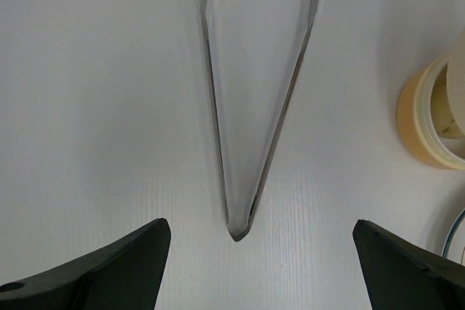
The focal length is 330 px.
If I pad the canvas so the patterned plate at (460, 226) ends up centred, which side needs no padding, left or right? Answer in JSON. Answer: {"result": "left"}
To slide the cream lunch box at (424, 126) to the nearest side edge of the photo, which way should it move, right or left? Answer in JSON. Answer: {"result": "right"}
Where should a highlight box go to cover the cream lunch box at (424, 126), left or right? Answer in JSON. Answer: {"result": "right"}
